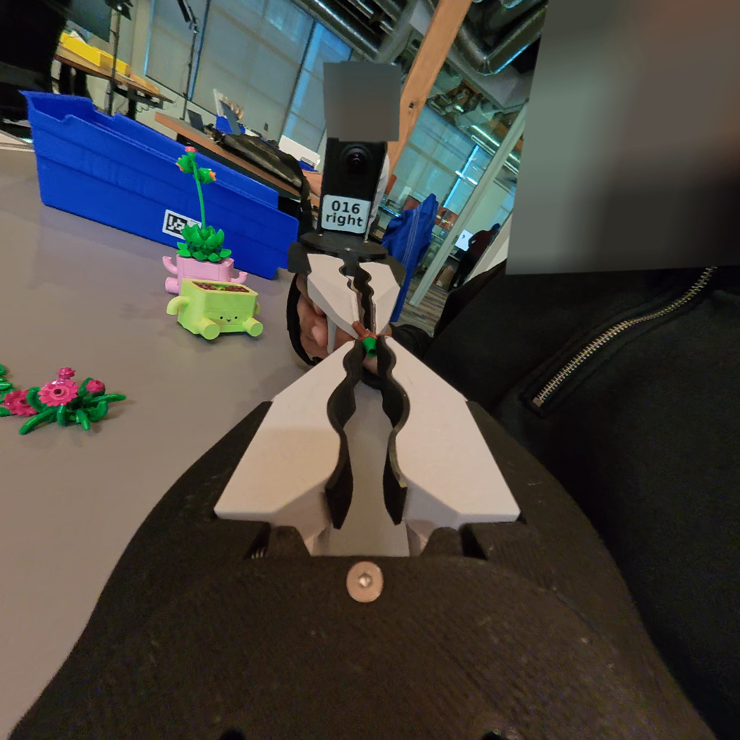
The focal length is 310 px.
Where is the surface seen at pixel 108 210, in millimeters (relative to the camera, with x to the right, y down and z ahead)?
(-314, -192, 372)

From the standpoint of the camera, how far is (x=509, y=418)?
237mm

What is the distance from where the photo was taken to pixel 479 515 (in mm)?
64

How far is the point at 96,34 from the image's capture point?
3.598 meters

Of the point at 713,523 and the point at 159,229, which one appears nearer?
the point at 713,523

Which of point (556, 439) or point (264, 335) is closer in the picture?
point (556, 439)

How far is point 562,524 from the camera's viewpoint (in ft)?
0.205

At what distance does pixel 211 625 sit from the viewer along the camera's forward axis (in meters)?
0.045

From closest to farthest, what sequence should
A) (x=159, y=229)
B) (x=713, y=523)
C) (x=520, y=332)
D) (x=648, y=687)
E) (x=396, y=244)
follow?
(x=648, y=687)
(x=713, y=523)
(x=520, y=332)
(x=159, y=229)
(x=396, y=244)

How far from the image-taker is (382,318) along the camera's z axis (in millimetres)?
174

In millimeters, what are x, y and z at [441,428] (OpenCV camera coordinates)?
(19, 16, 85)

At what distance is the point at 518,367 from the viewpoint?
0.839 ft

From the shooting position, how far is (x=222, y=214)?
1.345ft

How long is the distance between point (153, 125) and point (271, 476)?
5974 millimetres

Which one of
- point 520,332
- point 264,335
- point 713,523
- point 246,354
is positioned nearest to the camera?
point 713,523

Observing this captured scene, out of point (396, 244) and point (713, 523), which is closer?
point (713, 523)

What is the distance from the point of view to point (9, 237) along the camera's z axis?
0.915ft

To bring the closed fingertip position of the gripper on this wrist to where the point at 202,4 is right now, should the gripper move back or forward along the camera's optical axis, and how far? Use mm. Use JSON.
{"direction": "forward", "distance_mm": 4443}

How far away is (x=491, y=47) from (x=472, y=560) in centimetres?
467.7

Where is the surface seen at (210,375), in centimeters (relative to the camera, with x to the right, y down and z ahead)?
(-13.3, 0.4, 25.8)

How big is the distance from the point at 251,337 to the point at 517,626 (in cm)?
33.2

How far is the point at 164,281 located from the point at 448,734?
40.9 cm

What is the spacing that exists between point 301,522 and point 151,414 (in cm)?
18.6

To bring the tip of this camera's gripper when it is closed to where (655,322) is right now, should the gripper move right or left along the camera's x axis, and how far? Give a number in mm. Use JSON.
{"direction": "right", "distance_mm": 182}

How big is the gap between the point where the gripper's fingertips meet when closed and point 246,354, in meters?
0.194

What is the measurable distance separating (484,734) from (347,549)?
169 mm

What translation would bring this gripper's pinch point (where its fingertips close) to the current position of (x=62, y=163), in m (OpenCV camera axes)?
(-0.331, -0.207, 0.181)
